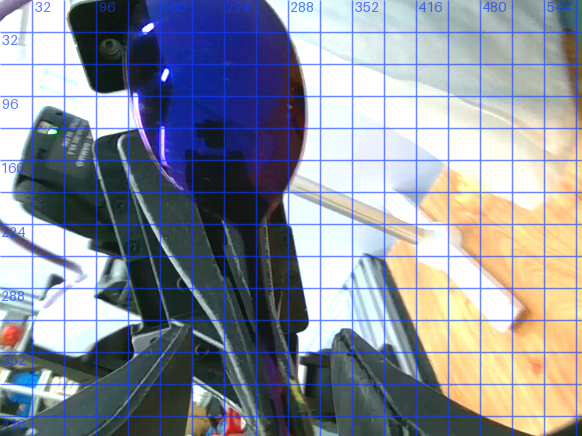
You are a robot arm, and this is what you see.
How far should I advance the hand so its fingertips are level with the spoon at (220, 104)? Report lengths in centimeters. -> 2.5 centimetres
